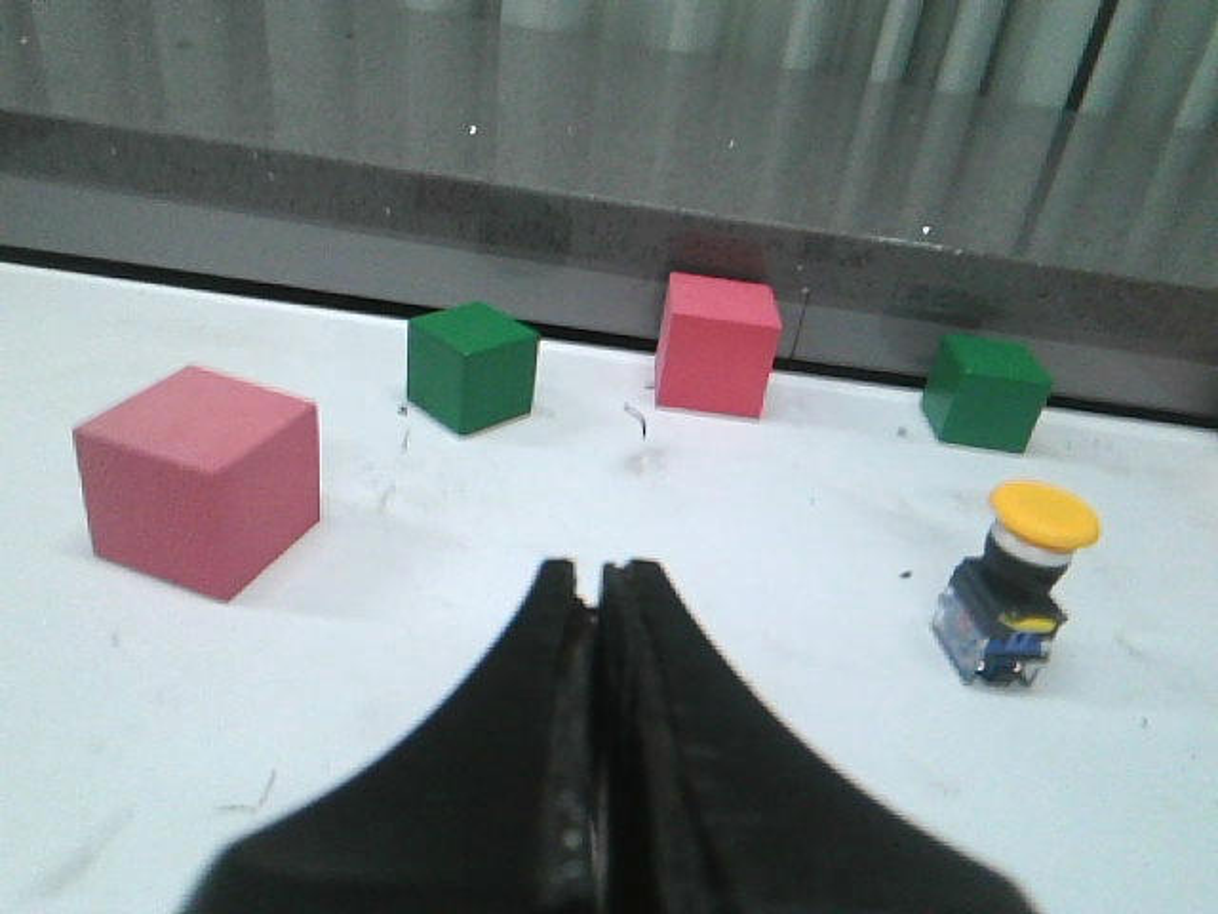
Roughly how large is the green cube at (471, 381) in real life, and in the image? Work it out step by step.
Real size ≈ 6.8 cm
Endpoints: (469, 433), (474, 304)
Size in pixels = √((474 - 469)² + (433 - 304)²) = 129 px
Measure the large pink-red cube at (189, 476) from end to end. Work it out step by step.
Real size ≈ 9.3 cm
Endpoints: (75, 441), (318, 517)
Size in pixels = √((318 - 75)² + (517 - 441)²) = 255 px
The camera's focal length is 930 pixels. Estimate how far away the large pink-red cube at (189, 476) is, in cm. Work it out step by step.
Depth = focal length · real size / size in pixels = 930 · 9.3 / 255 = 33.9 cm
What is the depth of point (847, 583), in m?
0.404
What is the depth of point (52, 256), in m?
0.576
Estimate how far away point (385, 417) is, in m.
0.470
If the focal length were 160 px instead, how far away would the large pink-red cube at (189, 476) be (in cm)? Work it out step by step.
Depth = focal length · real size / size in pixels = 160 · 9.3 / 255 = 5.8 cm
